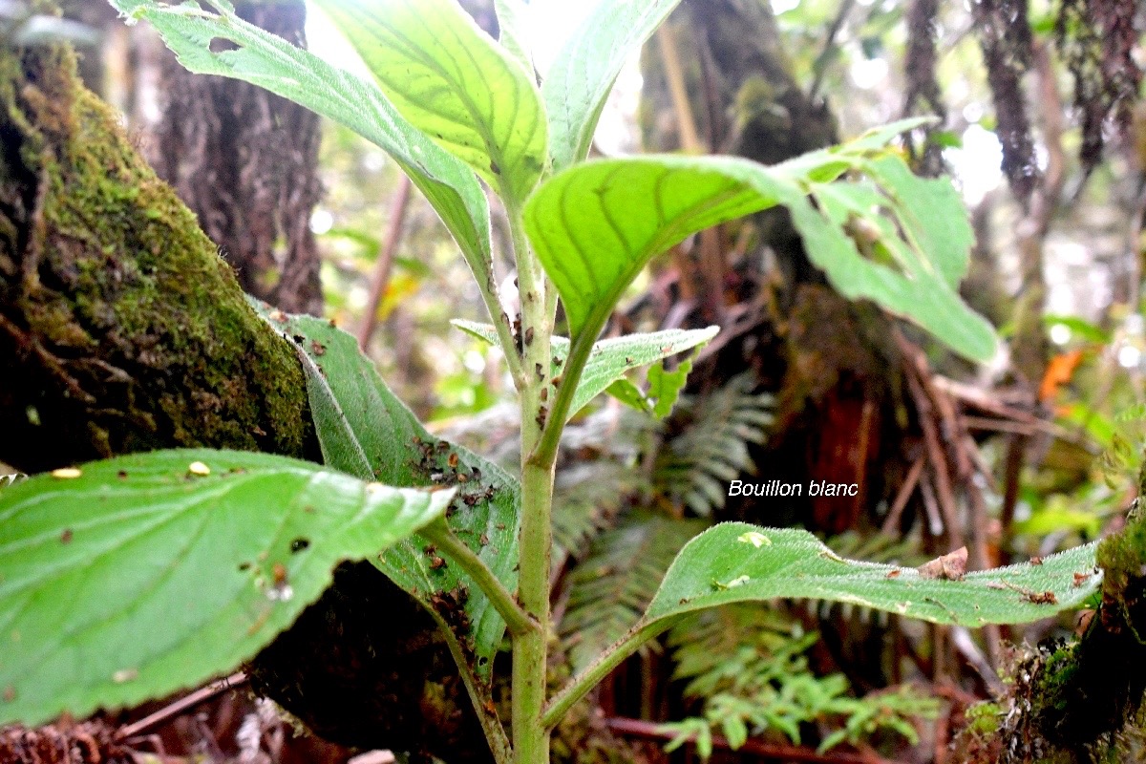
Is it the fern frond at (619,581) or the hairy stem at (603,668) that's closer to the camera?
[a] the hairy stem
[b] the fern frond
=> a
How wide is the hairy stem at (603,668), for grasping purposes?
=> 0.6 centimetres.
What would the hairy stem at (603,668) measure tip to tip?
[a] 5.6 centimetres
[b] 12.1 centimetres
[c] 25.9 centimetres
=> a
between the large green leaf at (842,582) and the brown stick at (385,260) which is further from camera
[a] the large green leaf
[b] the brown stick
=> b
